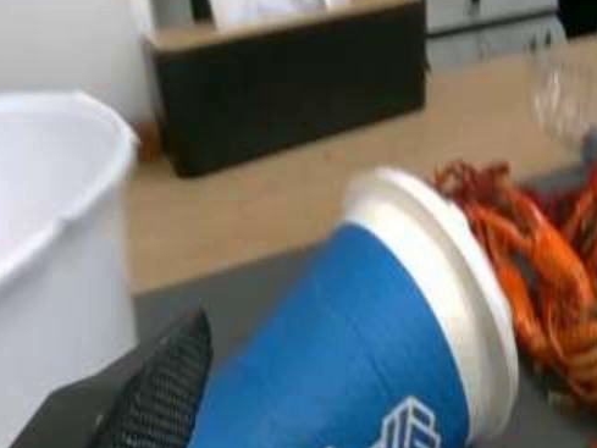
Q: Looking at this photo, what's the depth of point (275, 75) (centimeters)?
A: about 49.3 cm
Q: Looking at this photo, what's the depth of point (308, 27) (centimeters)?
A: about 48.9 cm
Q: Looking at this photo, what's the depth of point (237, 111) (centimeters)?
A: about 49.3 cm
Q: Looking at this photo, what's the depth of point (484, 420) (centimeters)?
A: about 20.0 cm
Q: Looking at this photo, what's the depth of point (374, 309) (centimeters)?
A: about 18.7 cm
Q: Looking at this photo, what's the depth of point (454, 359) (centimeters)?
A: about 18.6 cm
Q: Work out how far point (110, 10) is from the camera's viewpoint. [centimeters]
A: about 53.2 cm
